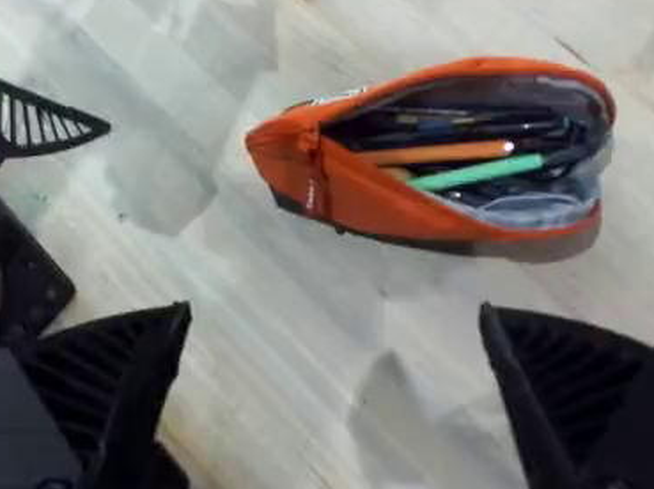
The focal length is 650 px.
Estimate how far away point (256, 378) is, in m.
0.476
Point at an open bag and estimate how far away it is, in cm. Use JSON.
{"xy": [373, 174], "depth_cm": 37.8}
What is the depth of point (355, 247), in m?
0.468
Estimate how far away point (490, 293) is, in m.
0.441
